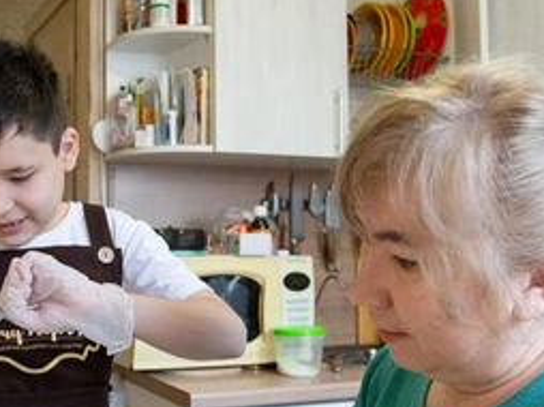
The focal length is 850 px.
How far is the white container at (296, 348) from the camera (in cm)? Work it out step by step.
Edges: (299, 325), (299, 378)
Physical span ≈ 14.4 cm
Apparent span = 378 - 325 = 53 px
Distance = focal length × physical span / apparent span = 850 × 14.4 / 53 = 230.9 cm
